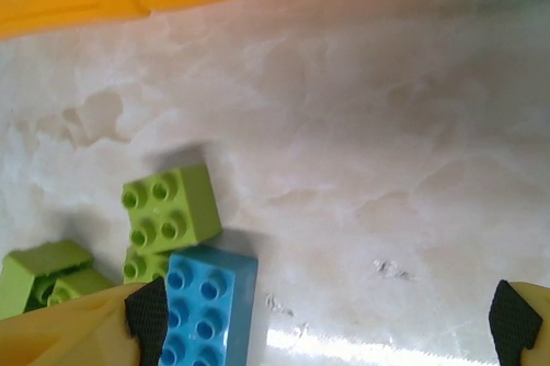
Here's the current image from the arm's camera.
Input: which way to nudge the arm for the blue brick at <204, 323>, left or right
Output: left
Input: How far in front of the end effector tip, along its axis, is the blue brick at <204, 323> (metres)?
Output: 0.054 metres
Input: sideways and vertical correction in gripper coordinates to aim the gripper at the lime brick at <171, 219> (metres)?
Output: 0.062 metres to the left / 0.031 metres down
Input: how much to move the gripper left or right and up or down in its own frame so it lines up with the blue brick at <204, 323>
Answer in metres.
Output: 0.048 metres to the left / 0.067 metres down
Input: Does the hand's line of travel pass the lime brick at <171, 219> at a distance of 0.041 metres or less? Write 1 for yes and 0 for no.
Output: 0
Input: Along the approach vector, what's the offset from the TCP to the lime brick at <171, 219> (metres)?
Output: 0.073 metres
